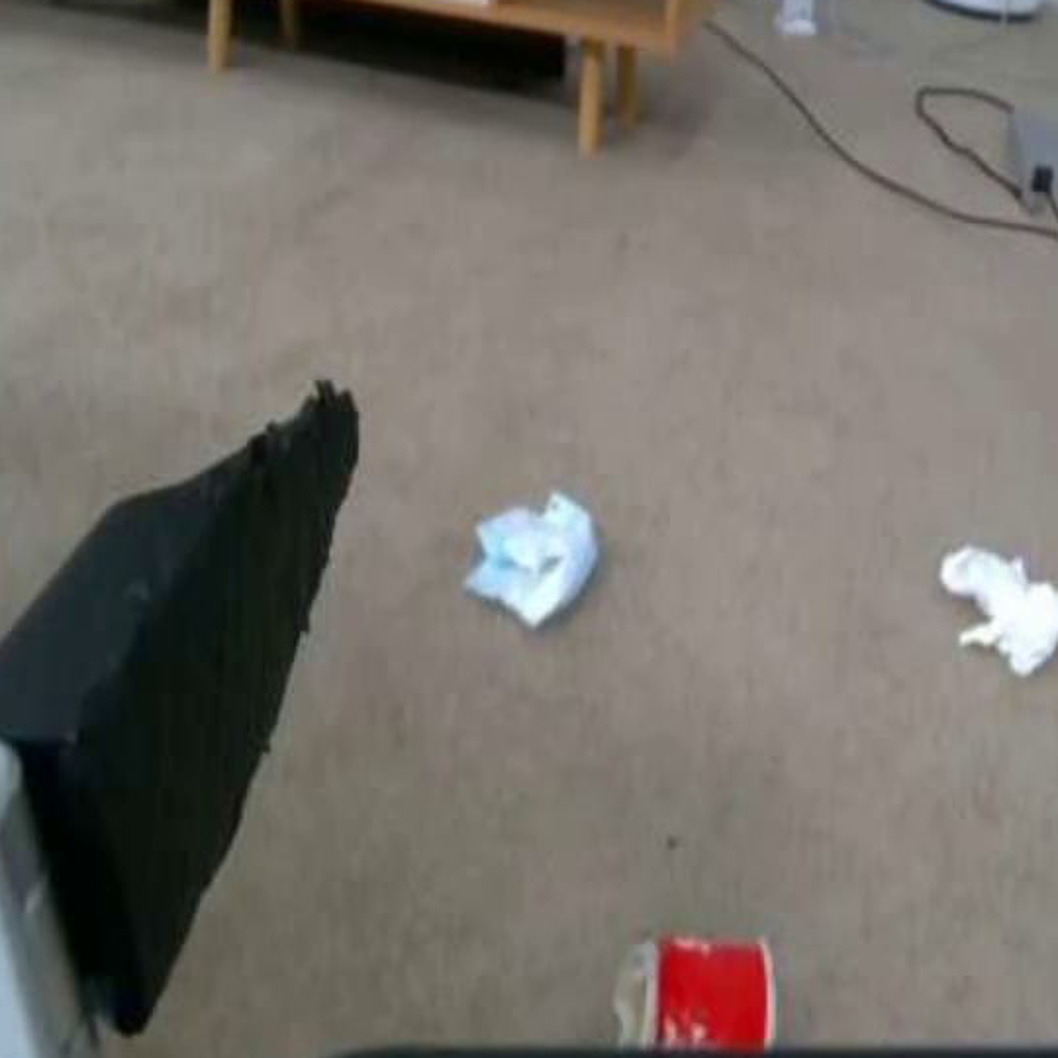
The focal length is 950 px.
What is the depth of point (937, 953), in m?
0.568
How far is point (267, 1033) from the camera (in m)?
0.502
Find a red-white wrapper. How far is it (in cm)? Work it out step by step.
Pixel: (696, 994)
Edge pixels: (616, 991), (775, 996)
Size in the image = √((775 - 616)² + (996 - 991)²) = 159 px
Physical size ≈ 8.8 cm
Distance = focal length · physical size / size in the image = 950 · 8.8 / 159 = 52.6 cm
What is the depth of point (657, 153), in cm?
153.0
